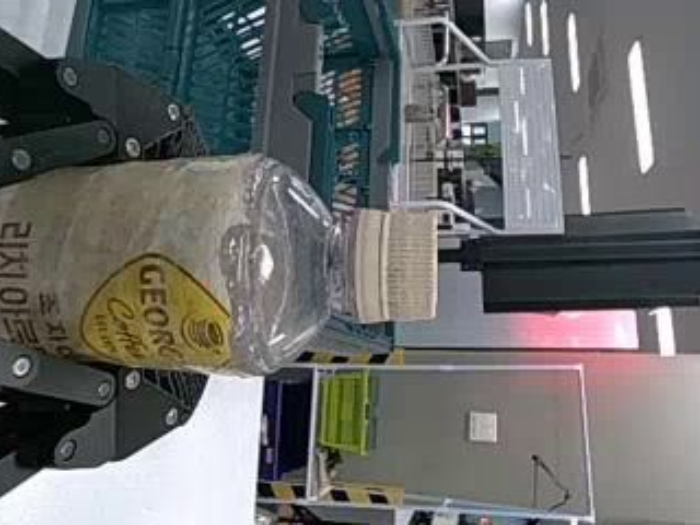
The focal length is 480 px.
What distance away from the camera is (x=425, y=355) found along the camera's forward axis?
2.294 m

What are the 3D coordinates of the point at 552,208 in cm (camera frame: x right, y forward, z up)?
(68.9, 156.6, 18.3)

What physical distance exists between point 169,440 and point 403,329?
6.095ft

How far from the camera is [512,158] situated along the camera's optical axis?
1.650 meters

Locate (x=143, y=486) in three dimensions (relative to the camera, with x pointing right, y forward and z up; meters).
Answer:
(-0.217, 0.516, -0.236)

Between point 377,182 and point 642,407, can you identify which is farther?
point 642,407

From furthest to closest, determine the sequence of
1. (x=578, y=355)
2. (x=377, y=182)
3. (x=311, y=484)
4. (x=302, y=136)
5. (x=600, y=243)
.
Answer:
(x=578, y=355) > (x=311, y=484) > (x=600, y=243) > (x=377, y=182) > (x=302, y=136)

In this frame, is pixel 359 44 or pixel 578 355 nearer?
pixel 359 44

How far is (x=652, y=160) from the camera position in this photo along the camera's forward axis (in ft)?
12.670

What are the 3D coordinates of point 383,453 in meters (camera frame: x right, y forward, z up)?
(0.162, 2.217, -0.896)

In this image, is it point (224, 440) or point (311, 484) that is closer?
point (224, 440)

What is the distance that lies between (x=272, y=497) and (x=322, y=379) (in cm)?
64.8

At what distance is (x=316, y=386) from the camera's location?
200.7 centimetres

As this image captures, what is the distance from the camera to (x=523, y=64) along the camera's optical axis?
1739 mm

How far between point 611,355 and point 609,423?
294 mm

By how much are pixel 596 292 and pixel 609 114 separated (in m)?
4.295

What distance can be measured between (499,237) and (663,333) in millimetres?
2762

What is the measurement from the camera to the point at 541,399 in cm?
208.6

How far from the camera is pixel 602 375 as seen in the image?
2.038 m

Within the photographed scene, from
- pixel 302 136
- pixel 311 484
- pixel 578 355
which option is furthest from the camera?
pixel 578 355

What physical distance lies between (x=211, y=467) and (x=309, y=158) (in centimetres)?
48.3

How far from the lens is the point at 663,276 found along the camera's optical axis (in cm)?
145.6

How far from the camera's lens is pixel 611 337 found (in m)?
2.082
